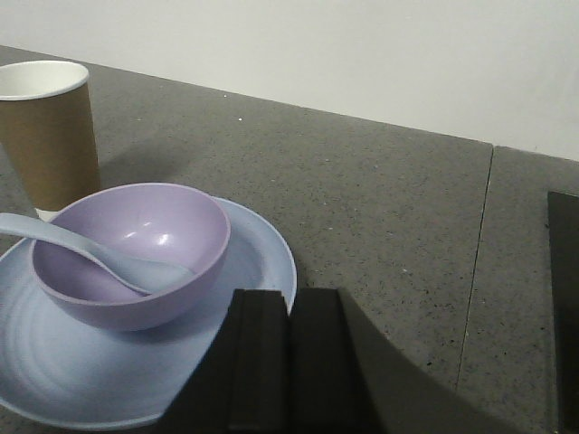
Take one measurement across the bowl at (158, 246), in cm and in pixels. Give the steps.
True size ≈ 12.6 cm
Edge pixels: (44, 290), (228, 220)
Size in the image = sqrt((228 - 44)^2 + (290 - 220)^2) = 197 px
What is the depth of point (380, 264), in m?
0.391
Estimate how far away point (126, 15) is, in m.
0.733
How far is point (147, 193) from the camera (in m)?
0.374
